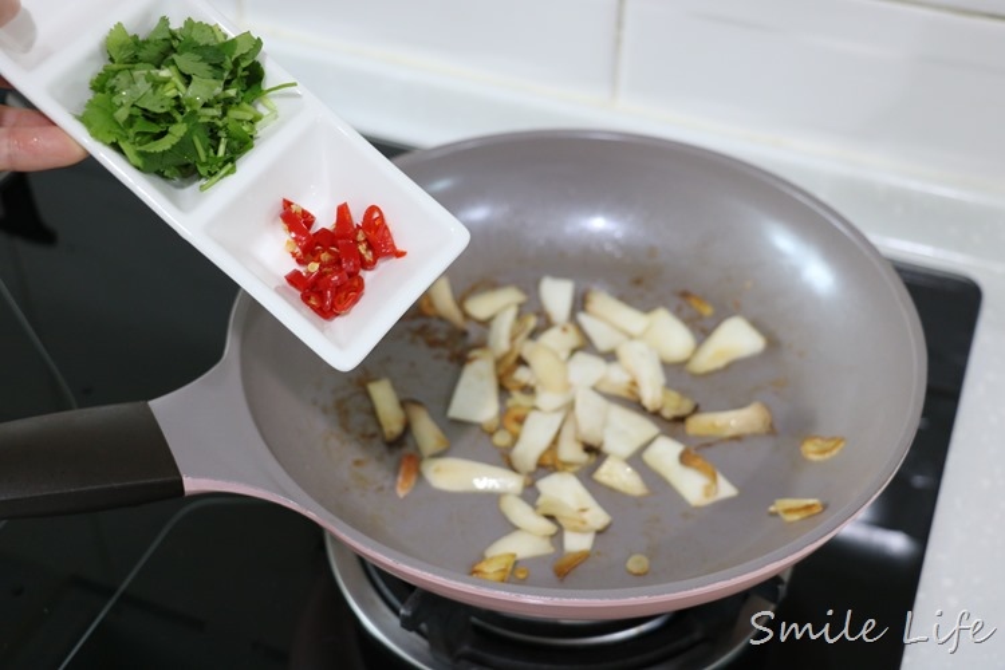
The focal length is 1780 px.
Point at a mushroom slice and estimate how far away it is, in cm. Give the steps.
Position in the image: (469, 476)
Opposite edges: (420, 468), (523, 484)
Size in the image = sqrt((523 - 420)**2 + (484 - 468)**2) = 104 px
Physical size ~ 4.3 cm
Depth = focal length * physical size / size in the image = 1780 * 4.3 / 104 = 73.6 cm
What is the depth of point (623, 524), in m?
0.721
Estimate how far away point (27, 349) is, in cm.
78.1
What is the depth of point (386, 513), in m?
0.717
